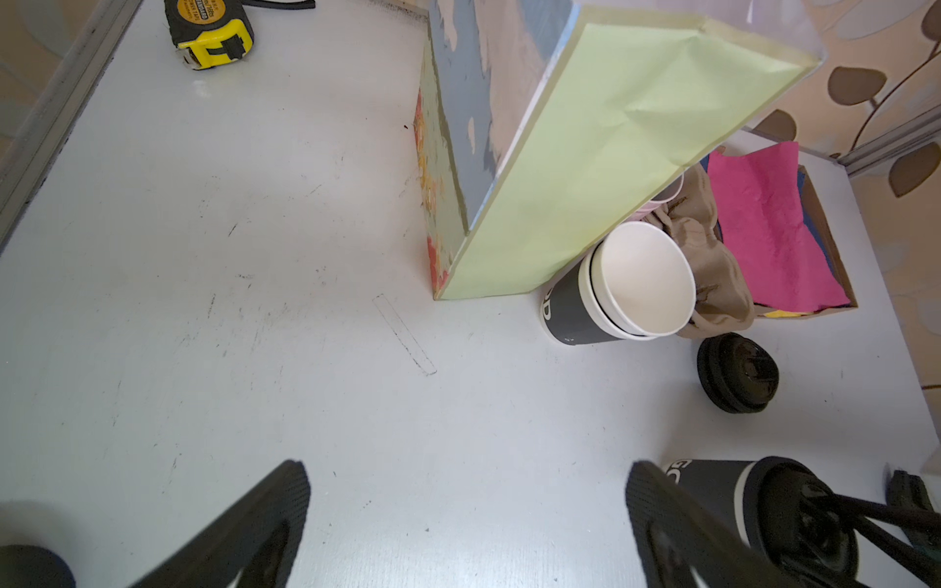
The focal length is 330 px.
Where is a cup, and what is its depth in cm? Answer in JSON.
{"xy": [642, 274], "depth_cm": 26.7}
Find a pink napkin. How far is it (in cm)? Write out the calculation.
Position in the image: (792, 282)
Opposite edges: (748, 154), (799, 311)
Size in pixels = √((799 - 748)² + (311 - 154)²) = 165 px
True size ≈ 20.5 cm
Depth = focal length · true size / size in pixels = 330 · 20.5 / 165 = 41.0 cm
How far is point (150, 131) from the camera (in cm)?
30.8
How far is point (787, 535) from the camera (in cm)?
24.3
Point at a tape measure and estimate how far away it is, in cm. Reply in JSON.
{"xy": [210, 27], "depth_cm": 31.8}
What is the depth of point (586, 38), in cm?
9.8
